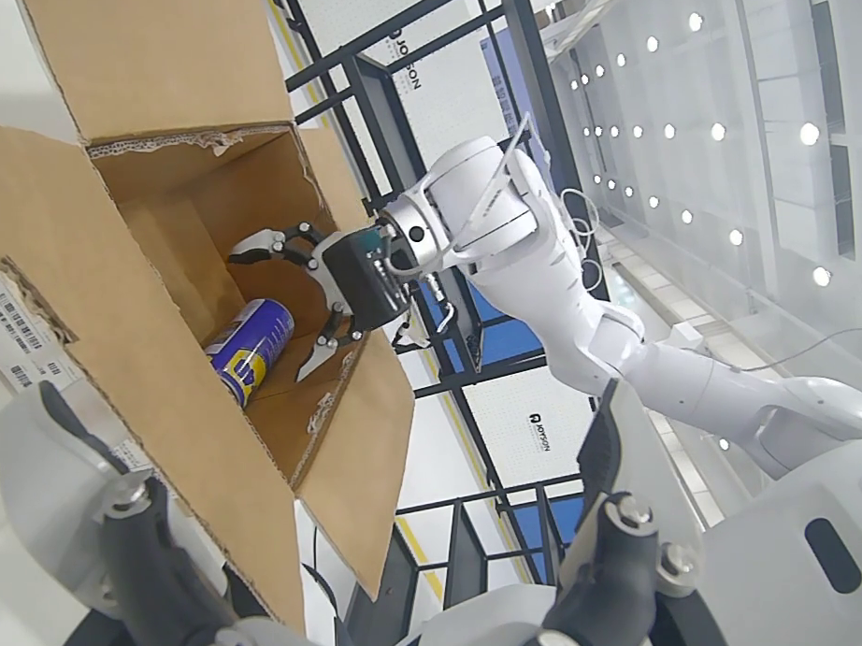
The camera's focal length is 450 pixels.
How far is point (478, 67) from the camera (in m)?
2.663
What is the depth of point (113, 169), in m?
0.265
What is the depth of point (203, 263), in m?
0.505
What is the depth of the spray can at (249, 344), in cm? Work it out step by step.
Actual span ≈ 5.8 cm
Edge pixels: (229, 326), (272, 365)
Apparent span = √((272 - 229)² + (365 - 326)²) = 58 px
Distance = focal length · actual span / apparent span = 450 · 5.8 / 58 = 45.0 cm
